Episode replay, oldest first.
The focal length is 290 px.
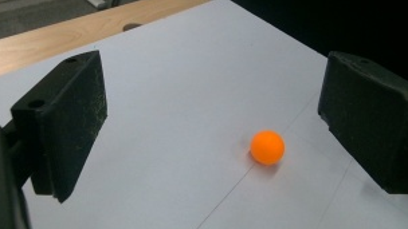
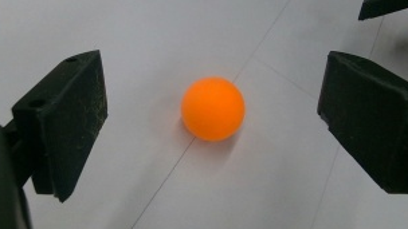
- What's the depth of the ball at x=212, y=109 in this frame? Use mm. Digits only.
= 167
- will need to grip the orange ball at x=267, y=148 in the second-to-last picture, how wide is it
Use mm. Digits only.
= 39
